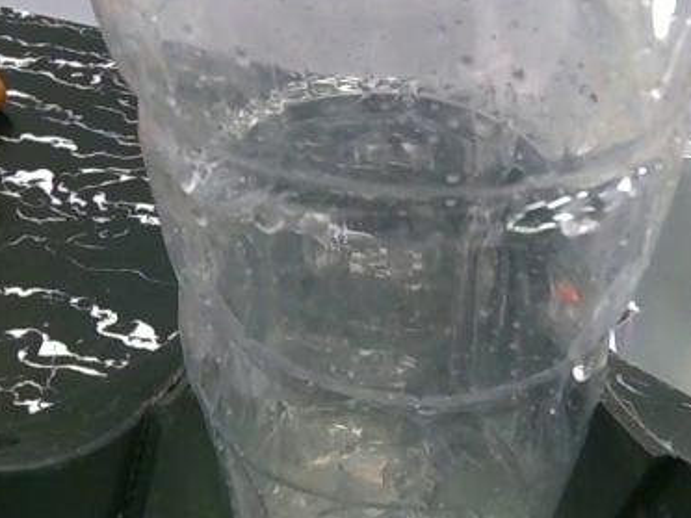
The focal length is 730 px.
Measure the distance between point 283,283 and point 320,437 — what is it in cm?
2.2

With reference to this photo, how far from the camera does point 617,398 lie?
3.76 inches

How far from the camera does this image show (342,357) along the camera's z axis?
0.299 ft

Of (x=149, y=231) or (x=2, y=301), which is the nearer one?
(x=2, y=301)

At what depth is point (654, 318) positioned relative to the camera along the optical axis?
630 mm

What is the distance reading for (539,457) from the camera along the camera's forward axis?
0.329ft

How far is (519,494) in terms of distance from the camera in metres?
0.103

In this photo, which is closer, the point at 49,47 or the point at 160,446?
the point at 160,446

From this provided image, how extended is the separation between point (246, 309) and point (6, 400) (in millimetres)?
472

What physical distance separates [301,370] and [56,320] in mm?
504

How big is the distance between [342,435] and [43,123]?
69.0 cm

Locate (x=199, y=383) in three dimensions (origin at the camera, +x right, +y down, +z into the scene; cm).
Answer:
(-2.0, 1.7, 10.2)

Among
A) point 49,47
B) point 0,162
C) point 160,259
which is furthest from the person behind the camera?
point 49,47

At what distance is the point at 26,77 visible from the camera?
75.4cm

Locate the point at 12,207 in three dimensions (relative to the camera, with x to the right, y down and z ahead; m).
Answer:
(-0.277, -0.044, 0.626)

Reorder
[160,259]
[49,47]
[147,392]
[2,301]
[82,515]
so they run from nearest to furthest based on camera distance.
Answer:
1. [82,515]
2. [147,392]
3. [2,301]
4. [160,259]
5. [49,47]

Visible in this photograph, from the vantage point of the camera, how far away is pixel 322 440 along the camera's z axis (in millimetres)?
97

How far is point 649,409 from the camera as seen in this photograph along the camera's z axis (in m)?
0.091

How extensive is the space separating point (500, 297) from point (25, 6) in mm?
948

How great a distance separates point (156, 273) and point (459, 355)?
1.739 feet

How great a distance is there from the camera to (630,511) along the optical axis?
81 millimetres

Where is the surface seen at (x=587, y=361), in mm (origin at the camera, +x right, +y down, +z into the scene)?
(33, 14, 97)

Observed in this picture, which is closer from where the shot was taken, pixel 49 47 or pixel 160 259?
pixel 160 259
